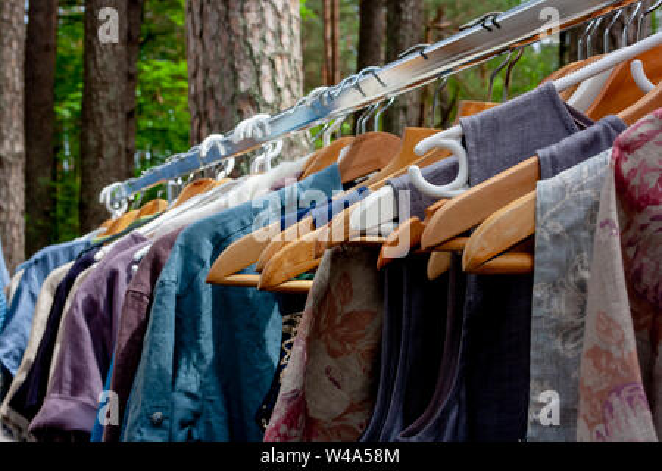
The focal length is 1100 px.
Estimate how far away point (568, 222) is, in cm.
132.9
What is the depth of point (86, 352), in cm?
223.6
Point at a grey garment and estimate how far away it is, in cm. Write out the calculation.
Pixel: (493, 299)
Opposite edges: (470, 437), (528, 93)
Span in the image = sqrt((528 - 470)**2 + (437 - 93)**2) = 349 px
Real span ~ 47.2 cm
Distance from the camera = focal length * real span / span in the image = 1100 * 47.2 / 349 = 148.8 cm
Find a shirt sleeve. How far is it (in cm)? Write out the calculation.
Pixel: (153, 373)
Opposite edges: (143, 440), (168, 280)
Span in the image = sqrt((168 - 143)**2 + (440 - 280)**2) = 162 px
Real span ~ 28.5 cm
Distance from the camera = focal length * real span / span in the image = 1100 * 28.5 / 162 = 193.5 cm
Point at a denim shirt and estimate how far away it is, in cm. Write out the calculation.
Pixel: (208, 339)
Opposite edges: (172, 439), (269, 195)
Span in the image = sqrt((269 - 172)**2 + (439 - 195)**2) = 263 px
Real span ~ 47.7 cm
Distance from the camera = focal length * real span / span in the image = 1100 * 47.7 / 263 = 199.5 cm
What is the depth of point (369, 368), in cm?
159.3
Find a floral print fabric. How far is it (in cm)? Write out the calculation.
Pixel: (562, 293)
Opposite edges: (547, 440), (574, 167)
Span in the image = sqrt((574 - 547)**2 + (440 - 167)**2) = 274 px
Real span ~ 33.2 cm
Distance from the camera = focal length * real span / span in the image = 1100 * 33.2 / 274 = 133.3 cm
